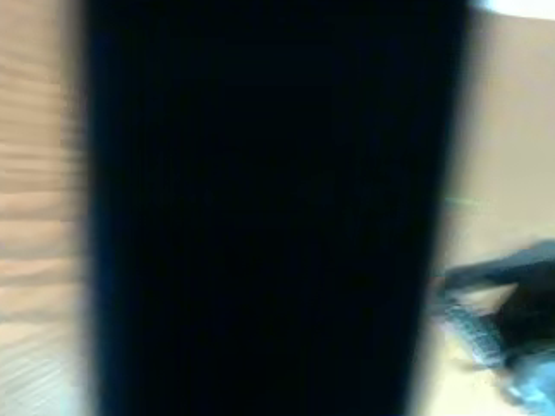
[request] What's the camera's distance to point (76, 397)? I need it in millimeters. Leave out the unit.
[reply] 301
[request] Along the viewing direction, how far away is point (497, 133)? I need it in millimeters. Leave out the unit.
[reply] 870
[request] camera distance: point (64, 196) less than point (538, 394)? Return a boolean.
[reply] false
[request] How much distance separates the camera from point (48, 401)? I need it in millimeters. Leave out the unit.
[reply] 275
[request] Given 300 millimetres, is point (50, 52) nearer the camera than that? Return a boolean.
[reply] true
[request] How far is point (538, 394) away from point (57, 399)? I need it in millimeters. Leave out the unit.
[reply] 227
